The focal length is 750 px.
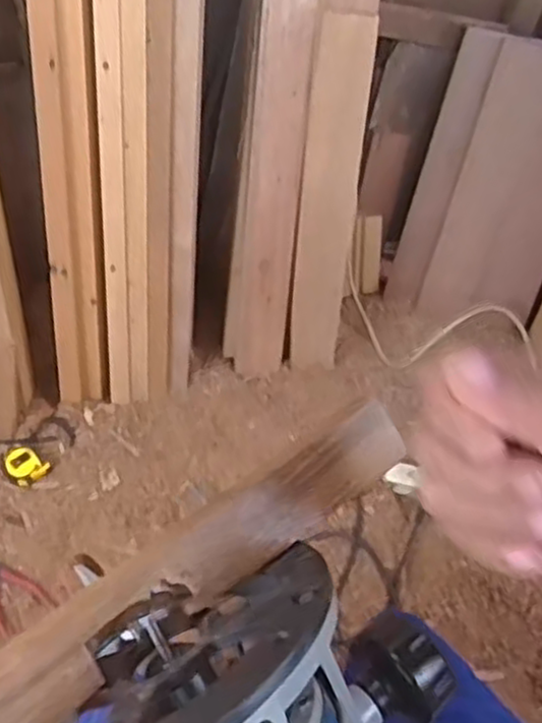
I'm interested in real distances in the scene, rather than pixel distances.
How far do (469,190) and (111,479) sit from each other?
882 mm

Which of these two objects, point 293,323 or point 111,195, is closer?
point 111,195

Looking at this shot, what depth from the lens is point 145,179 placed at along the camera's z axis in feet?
3.707

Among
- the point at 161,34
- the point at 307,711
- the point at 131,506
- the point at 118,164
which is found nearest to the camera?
the point at 307,711

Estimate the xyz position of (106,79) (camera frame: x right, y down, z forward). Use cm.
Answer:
(-23.4, -39.9, 102.6)

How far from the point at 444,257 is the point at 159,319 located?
2.020 ft

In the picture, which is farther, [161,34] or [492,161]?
[492,161]

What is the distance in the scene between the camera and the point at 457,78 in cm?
137.9

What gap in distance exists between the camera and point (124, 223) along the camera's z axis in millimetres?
1177

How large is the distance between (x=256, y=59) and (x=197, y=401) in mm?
625

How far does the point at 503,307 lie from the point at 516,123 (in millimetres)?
364

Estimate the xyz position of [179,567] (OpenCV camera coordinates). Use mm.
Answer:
(-41, 91, 336)

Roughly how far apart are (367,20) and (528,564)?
3.187 ft

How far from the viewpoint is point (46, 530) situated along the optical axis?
1301mm

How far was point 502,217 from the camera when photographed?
1471 mm

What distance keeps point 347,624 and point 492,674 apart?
0.255 m

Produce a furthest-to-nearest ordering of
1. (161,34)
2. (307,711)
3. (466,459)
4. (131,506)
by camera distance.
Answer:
(131,506), (161,34), (307,711), (466,459)

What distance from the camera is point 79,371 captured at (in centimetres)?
139.2

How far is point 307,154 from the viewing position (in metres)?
1.211

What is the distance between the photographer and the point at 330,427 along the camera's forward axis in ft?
1.227

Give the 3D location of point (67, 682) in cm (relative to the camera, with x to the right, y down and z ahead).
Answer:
(-8.3, 13.0, 31.1)

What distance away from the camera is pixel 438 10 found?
1326mm
